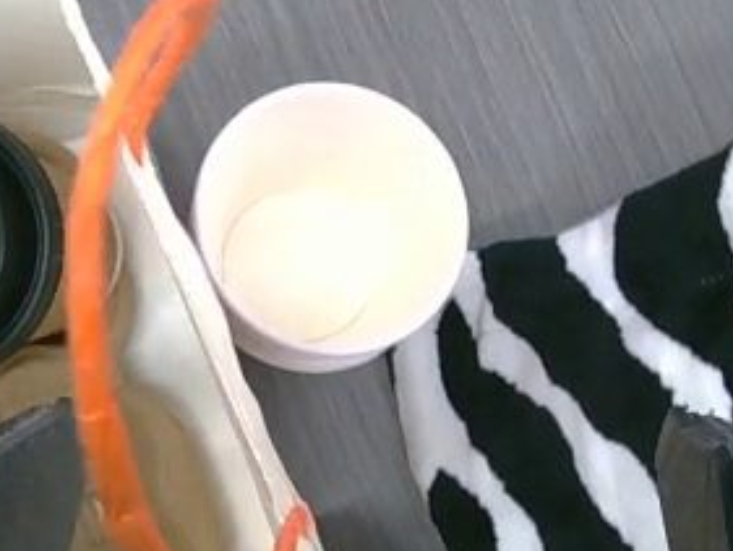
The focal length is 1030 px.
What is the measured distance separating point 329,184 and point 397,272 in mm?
36

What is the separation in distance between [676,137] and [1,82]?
327 millimetres

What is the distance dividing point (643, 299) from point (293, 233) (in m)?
0.157

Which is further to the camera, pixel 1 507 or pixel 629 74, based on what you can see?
pixel 629 74

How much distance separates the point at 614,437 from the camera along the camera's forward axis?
39.4cm

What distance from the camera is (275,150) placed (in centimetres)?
32.6

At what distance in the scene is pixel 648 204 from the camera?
40.6 centimetres

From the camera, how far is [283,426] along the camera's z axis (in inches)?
17.91

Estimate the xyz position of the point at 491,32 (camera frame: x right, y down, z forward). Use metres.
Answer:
(0.062, -0.119, 0.504)

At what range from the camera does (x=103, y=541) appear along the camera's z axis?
0.416m

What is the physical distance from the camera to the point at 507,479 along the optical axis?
0.434 m

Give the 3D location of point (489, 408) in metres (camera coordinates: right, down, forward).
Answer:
(0.054, 0.058, 0.444)

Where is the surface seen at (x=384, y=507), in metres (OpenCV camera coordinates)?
(0.008, 0.105, 0.459)

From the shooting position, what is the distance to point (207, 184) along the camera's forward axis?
12.60 inches

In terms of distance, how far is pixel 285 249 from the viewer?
1.056 ft

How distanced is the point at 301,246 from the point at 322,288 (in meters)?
0.015

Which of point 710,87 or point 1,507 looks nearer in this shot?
point 1,507

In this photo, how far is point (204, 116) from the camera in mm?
468

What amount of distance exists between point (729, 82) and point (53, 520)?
47.4cm

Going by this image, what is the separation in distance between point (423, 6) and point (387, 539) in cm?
25.3
